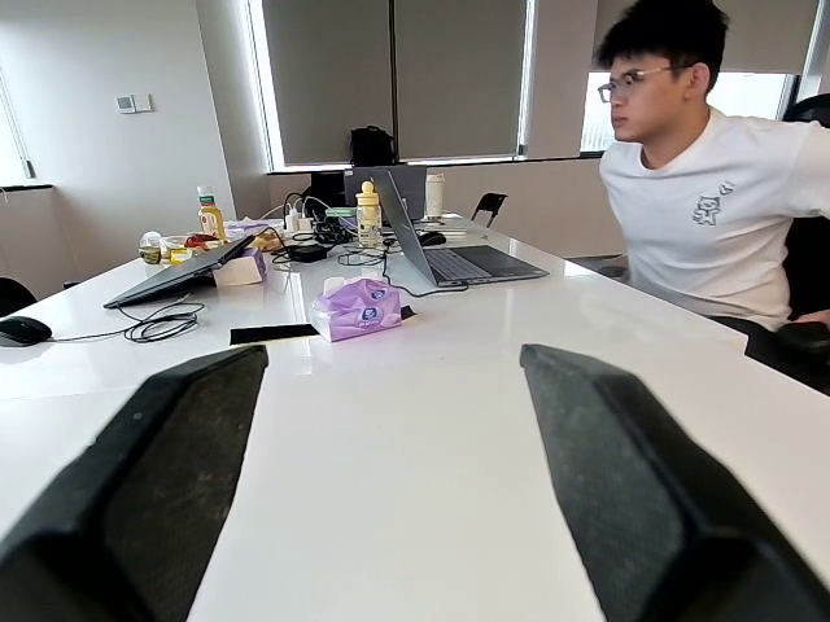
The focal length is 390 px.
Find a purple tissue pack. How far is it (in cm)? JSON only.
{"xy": [365, 307], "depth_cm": 57.0}
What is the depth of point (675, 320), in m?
0.597
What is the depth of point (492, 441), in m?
0.354
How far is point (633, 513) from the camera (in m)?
0.059
